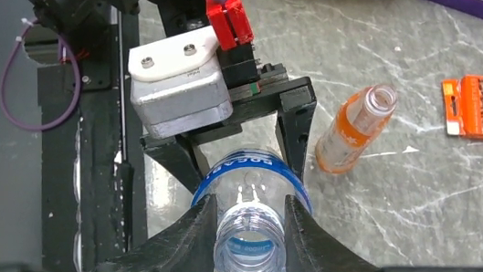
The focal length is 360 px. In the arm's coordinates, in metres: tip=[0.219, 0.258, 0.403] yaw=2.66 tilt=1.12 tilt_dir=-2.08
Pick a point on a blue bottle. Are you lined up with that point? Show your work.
Blue bottle: pixel (241, 164)
Where the gripper would land, going straight down: (250, 204)
Offset right in the image ≈ -0.004 m
Offset up in the image ≈ 0.021 m
Image right, in the arm's axes = (cos(yaw), sin(yaw)) = (cos(2.66), sin(2.66)) = (-0.886, 0.463)
Image up, in the arm's axes = (-sin(yaw), cos(yaw)) = (-0.463, -0.886)
Move = offset right * image right + offset up * image up = -0.004 * (-0.886, 0.463) + 0.021 * (-0.463, -0.886) = (-0.006, -0.020) m
Target = tip + move = (0.219, 0.258) + (-0.006, -0.020) = (0.213, 0.238) m
Length of the move = sqrt((-0.006)^2 + (-0.020)^2) = 0.021 m
Lined up (within 0.02 m)? 0.021 >= 0.02, so no
